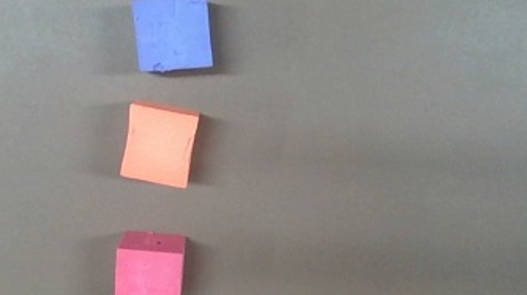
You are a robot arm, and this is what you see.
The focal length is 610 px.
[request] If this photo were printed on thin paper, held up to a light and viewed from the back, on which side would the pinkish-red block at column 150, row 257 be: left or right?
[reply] Right.
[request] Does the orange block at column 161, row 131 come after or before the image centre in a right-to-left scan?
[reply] After.
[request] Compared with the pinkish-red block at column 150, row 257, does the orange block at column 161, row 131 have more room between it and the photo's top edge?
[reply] No.
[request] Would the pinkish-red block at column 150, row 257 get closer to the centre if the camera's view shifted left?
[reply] Yes.
